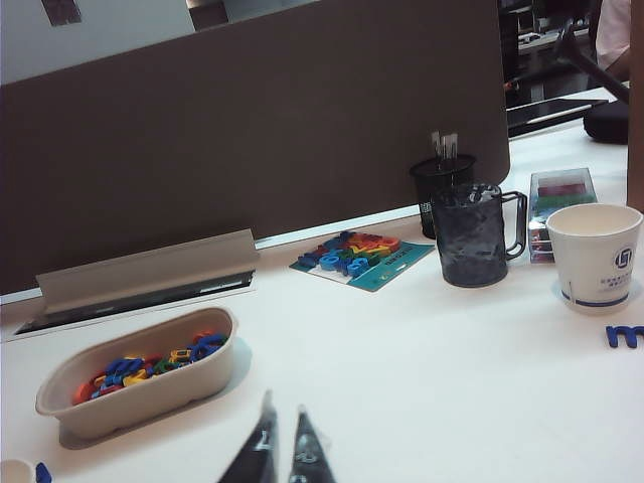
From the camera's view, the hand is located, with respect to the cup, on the left.
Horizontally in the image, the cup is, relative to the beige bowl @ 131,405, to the right.
